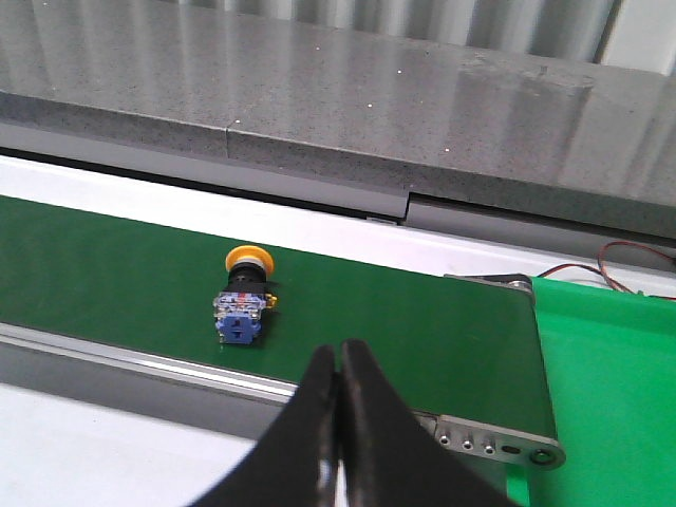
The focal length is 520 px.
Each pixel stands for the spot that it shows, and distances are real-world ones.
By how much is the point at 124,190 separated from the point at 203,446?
36.2 cm

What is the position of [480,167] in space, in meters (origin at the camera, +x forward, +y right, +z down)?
(0.554, 0.147, -0.081)

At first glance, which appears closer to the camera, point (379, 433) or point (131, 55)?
point (379, 433)

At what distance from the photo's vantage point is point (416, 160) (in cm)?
55.5

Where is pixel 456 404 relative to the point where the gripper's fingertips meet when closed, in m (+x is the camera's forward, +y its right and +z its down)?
(0.201, 0.069, 0.067)

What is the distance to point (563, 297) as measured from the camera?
18.69 inches

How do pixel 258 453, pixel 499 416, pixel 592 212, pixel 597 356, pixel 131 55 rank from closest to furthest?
1. pixel 258 453
2. pixel 499 416
3. pixel 597 356
4. pixel 592 212
5. pixel 131 55

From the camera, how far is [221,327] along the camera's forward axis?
328 millimetres

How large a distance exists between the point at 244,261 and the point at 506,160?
13.53 inches

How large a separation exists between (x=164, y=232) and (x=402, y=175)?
0.258m

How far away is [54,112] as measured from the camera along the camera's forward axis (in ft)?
1.970

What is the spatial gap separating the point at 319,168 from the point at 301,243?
0.089m

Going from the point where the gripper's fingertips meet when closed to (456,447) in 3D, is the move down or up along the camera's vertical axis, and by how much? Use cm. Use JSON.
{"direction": "down", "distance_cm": 9.0}

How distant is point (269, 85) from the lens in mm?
696

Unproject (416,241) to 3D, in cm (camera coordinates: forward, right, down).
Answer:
(57.2, 8.2, -0.2)

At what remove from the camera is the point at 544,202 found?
1.790 feet

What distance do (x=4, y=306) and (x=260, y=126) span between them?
1.070 ft

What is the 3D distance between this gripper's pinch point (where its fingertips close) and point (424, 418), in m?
0.211

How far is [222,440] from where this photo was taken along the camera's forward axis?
348 mm

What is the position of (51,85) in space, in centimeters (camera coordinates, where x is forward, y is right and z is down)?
(62.8, -35.0, -19.0)

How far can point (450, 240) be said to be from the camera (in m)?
0.580

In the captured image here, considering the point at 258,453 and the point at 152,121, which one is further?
the point at 152,121

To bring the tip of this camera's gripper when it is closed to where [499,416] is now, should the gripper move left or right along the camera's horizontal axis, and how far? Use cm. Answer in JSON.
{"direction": "right", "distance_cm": 9.3}

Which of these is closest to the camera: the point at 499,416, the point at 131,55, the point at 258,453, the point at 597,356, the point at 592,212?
the point at 258,453

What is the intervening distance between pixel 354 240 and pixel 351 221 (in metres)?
0.036

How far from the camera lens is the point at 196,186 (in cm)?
62.8
